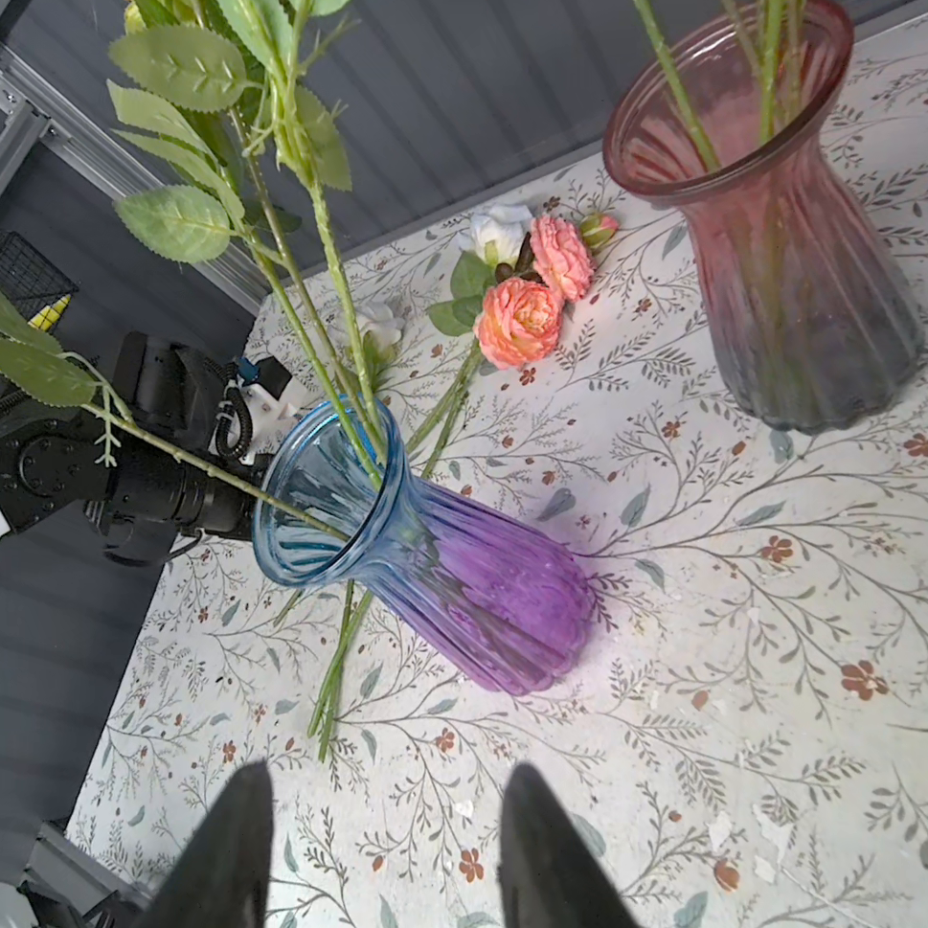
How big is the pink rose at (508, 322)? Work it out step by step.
True size: about 7.1 cm
Edges: (476, 321), (559, 325)
Apparent size = sqrt((559 - 476)^2 + (325 - 321)^2) = 83 px
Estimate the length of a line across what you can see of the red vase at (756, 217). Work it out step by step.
True size: about 21.8 cm
Edges: (712, 22), (805, 432)
Apparent size = sqrt((805 - 712)^2 + (432 - 22)^2) = 420 px
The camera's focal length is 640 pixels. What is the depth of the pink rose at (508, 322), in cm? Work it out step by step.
Distance = focal length * true size / apparent size = 640 * 7.1 / 83 = 54.7 cm
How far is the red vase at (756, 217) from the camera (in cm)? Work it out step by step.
Distance = focal length * true size / apparent size = 640 * 21.8 / 420 = 33.2 cm
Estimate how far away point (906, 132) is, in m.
0.44
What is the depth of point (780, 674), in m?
0.35
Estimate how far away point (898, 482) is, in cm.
35.5
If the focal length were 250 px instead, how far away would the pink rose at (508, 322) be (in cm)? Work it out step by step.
Distance = focal length * true size / apparent size = 250 * 7.1 / 83 = 21.4 cm
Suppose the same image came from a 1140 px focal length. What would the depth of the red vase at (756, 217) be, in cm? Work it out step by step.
Distance = focal length * true size / apparent size = 1140 * 21.8 / 420 = 59.2 cm
